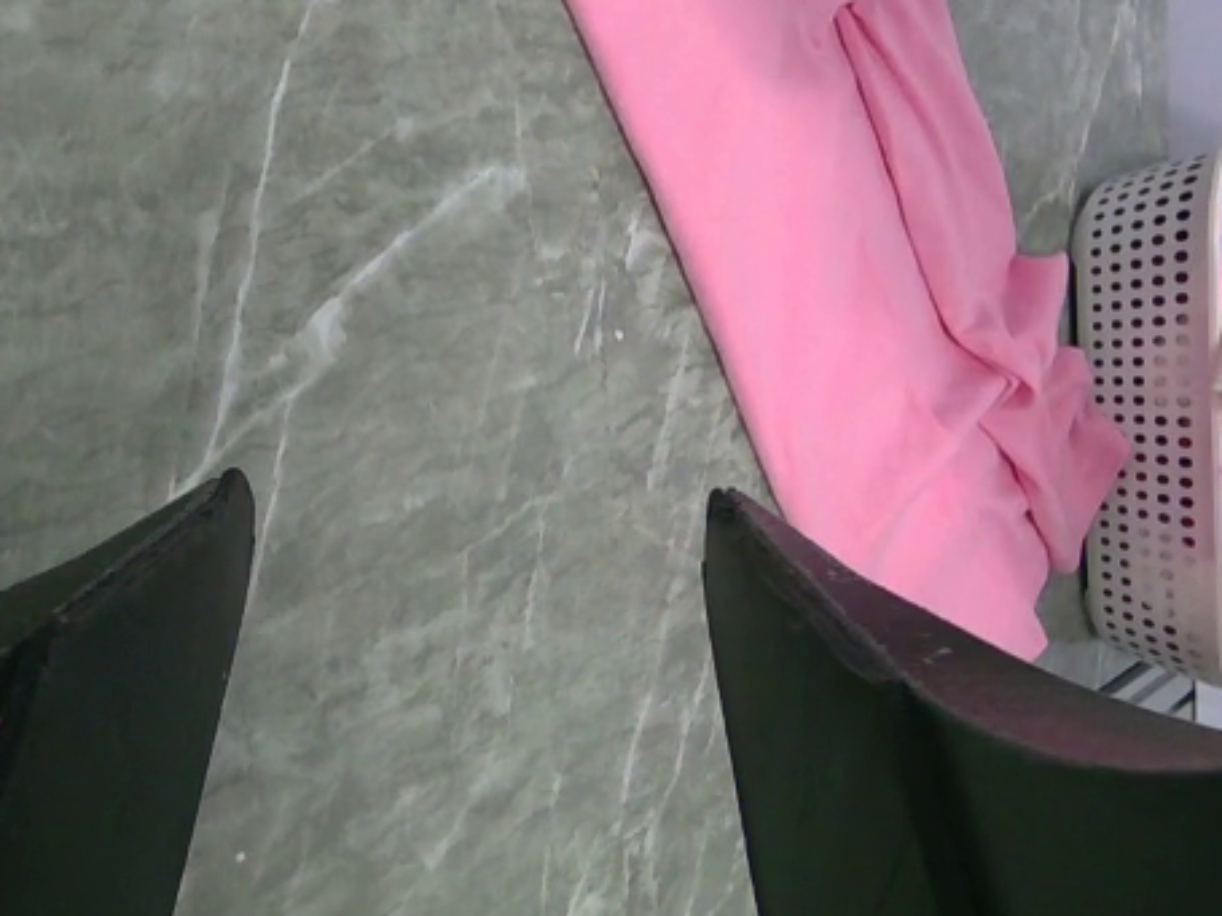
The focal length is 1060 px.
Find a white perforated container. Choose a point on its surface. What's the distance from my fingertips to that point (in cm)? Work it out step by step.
Where the fingertips would meet: pixel (475, 508), depth ~ 14.9 cm
White perforated container: pixel (1150, 229), depth ~ 59.5 cm
Ahead = object depth - fingertip depth = 59.5 - 14.9 = 44.6 cm
Right of the fingertips ~ 36.8 cm
Down from the fingertips ~ -10.5 cm
Distance = sqrt(ahead**2 + right**2 + down**2) = sqrt(44.6**2 + 36.8**2 + (-10.5)**2) = 58.8 cm
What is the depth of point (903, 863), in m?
0.072
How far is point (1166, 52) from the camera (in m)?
0.754
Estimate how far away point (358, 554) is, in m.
0.311
